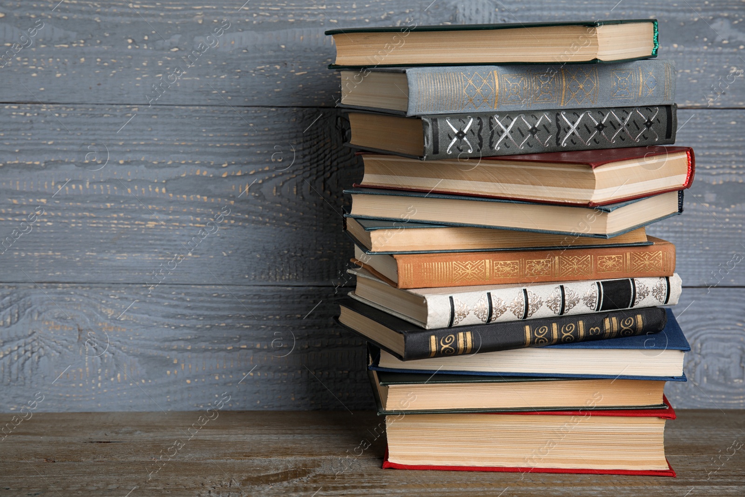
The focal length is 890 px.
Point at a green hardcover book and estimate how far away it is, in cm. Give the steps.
Pixel: (495, 44)
Edges: (337, 48), (656, 39)
Size in the image = √((656 − 337)² + (48 − 39)²) = 319 px
Real size ≈ 22.0 cm
Distance from the camera = focal length × real size ÷ size in the image = 890 × 22.0 ÷ 319 = 61.4 cm
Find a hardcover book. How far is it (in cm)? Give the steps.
Pixel: (510, 89)
Edges: (343, 91), (674, 83)
Size in the image = √((674 − 343)² + (91 − 83)²) = 331 px
Real size ≈ 23.1 cm
Distance from the camera = focal length × real size ÷ size in the image = 890 × 23.1 ÷ 331 = 62.1 cm
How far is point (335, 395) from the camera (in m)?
0.78
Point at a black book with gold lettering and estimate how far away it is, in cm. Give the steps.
Pixel: (492, 332)
Edges: (341, 323), (662, 328)
Size in the image = √((662 − 341)² + (328 − 323)²) = 321 px
Real size ≈ 22.8 cm
Distance from the camera = focal length × real size ÷ size in the image = 890 × 22.8 ÷ 321 = 63.2 cm
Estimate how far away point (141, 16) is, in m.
0.73
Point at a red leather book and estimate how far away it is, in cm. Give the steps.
Pixel: (542, 175)
Edges: (363, 178), (694, 172)
Size in the image = √((694 − 363)² + (178 − 172)²) = 331 px
Real size ≈ 23.0 cm
Distance from the camera = focal length × real size ÷ size in the image = 890 × 23.0 ÷ 331 = 61.8 cm
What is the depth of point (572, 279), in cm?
64.6
